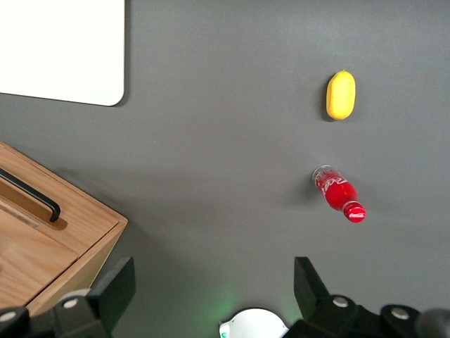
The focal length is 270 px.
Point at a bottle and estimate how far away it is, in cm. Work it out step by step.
Pixel: (338, 190)
Endpoints: (328, 203), (351, 185)
Apparent size = sqrt((351 - 328)**2 + (203 - 185)**2) = 29 px
Physical size ~ 4.8 cm
Depth = focal length * physical size / apparent size = 270 * 4.8 / 29 = 44.7 cm
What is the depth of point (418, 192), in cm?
56.9
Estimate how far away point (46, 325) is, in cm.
9.3
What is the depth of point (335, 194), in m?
0.44
